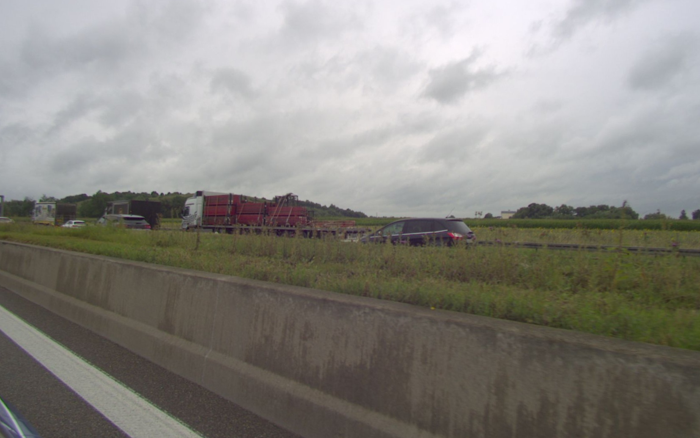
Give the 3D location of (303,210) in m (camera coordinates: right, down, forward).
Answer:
(-2.66, -0.48, 23.94)

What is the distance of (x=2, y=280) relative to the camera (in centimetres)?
880

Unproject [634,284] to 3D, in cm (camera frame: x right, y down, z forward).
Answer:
(228, 51, 342)

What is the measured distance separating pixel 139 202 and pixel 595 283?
1136 inches

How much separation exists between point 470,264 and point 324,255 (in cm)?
227

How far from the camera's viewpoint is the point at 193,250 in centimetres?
717

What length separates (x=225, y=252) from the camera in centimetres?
671

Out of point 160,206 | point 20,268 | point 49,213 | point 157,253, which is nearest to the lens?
point 157,253

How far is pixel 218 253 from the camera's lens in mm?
6700

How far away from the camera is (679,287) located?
3.19m

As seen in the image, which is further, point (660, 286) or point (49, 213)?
point (49, 213)

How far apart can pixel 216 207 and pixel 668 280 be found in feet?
92.6

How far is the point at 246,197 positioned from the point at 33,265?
20.8 meters

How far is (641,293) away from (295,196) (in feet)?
74.5

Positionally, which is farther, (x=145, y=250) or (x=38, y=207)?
(x=38, y=207)

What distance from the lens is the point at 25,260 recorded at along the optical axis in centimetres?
807

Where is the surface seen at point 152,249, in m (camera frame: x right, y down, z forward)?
(-3.46, 0.52, 7.34)

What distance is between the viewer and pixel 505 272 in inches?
154

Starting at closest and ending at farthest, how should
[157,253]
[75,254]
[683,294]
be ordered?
[683,294] < [75,254] < [157,253]

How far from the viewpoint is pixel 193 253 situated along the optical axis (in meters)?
6.61

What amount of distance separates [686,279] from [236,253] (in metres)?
5.42

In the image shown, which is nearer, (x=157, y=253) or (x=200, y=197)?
(x=157, y=253)

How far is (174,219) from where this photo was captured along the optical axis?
8.15 meters
